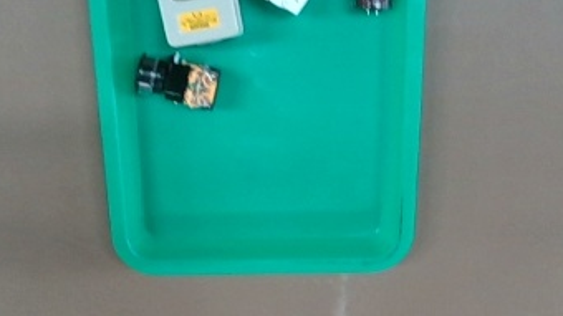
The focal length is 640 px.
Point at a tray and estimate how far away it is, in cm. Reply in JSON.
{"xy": [288, 179], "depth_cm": 56.9}
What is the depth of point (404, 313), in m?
0.608
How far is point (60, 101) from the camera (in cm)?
55.2
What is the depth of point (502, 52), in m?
0.531
